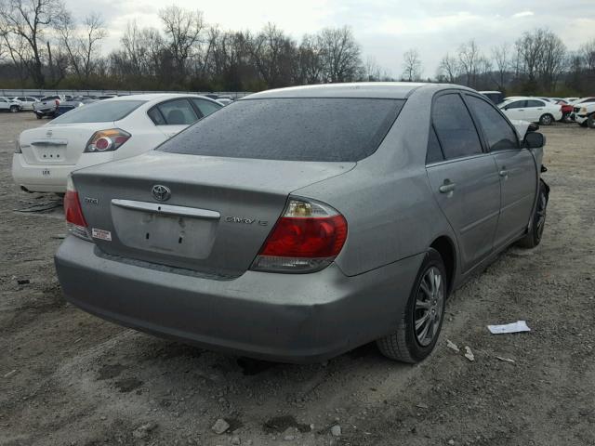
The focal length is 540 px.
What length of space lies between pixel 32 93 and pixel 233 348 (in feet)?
250

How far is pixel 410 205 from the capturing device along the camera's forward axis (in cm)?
276

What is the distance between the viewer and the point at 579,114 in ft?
90.4

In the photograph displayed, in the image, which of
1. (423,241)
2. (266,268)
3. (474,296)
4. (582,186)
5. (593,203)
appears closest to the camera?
(266,268)

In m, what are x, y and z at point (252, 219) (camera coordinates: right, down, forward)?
(-0.19, -0.01, 2.34)

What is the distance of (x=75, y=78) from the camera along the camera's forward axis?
76.7m

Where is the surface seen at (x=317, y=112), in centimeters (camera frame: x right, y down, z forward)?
(12, -66, 321)

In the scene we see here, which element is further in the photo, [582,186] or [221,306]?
[582,186]

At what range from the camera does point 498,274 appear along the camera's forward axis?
468cm

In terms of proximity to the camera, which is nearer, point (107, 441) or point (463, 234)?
point (107, 441)

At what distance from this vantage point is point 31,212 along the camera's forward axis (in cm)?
722

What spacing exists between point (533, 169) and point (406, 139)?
2335 millimetres

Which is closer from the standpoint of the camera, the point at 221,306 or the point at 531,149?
the point at 221,306

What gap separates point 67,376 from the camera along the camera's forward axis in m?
3.02

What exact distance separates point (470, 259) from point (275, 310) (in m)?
1.83

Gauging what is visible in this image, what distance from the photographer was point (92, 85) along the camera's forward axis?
75500 mm

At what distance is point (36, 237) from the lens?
5891 millimetres

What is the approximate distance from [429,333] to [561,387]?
73 centimetres

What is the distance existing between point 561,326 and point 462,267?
84cm

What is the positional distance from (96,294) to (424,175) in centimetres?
185

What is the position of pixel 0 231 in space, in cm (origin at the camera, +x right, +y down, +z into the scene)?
(-339, 10, 617)

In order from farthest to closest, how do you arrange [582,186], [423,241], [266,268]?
[582,186]
[423,241]
[266,268]

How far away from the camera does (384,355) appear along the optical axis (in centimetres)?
305
